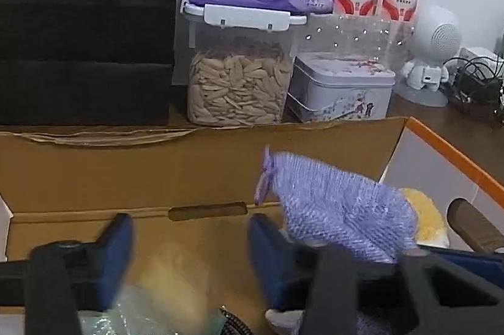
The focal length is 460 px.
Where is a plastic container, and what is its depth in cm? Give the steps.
Position in the image: (244, 57)
Edge pixels: (191, 61), (291, 74)
Apparent span = √((291 - 191)² + (74 - 61)²) = 101 px
True span ≈ 9.8 cm
Depth = focal length · true span / apparent span = 460 · 9.8 / 101 = 44.6 cm
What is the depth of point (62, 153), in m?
0.288
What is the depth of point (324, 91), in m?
0.461
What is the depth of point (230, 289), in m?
0.263
